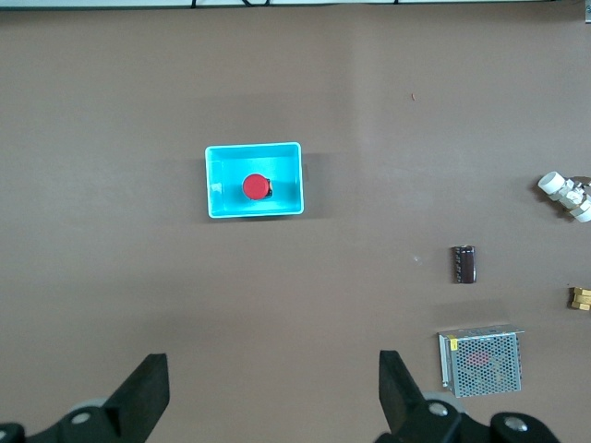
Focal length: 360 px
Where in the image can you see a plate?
I can't answer that: there isn't a plate in the photo.

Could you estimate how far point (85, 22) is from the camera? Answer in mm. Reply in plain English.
The camera is separated from point (85, 22) by 598 millimetres.

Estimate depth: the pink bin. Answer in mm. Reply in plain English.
There isn't a pink bin in this view.

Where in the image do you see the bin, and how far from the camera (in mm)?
(254, 147), 550 millimetres

